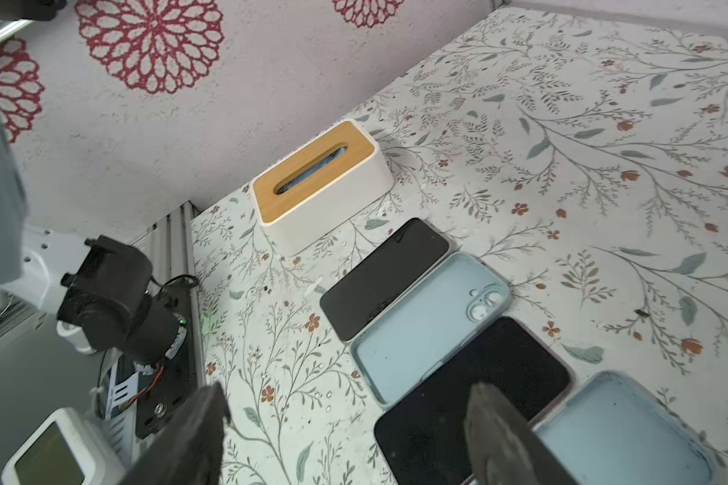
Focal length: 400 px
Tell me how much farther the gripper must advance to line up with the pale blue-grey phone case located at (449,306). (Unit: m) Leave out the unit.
0.227
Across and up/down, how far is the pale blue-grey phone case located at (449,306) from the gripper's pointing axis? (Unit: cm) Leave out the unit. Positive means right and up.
[9.4, -17.7]
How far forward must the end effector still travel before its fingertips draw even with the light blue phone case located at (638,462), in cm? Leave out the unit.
8.8
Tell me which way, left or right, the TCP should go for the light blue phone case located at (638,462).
right
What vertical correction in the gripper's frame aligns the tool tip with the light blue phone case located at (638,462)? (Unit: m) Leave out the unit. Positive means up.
-0.167
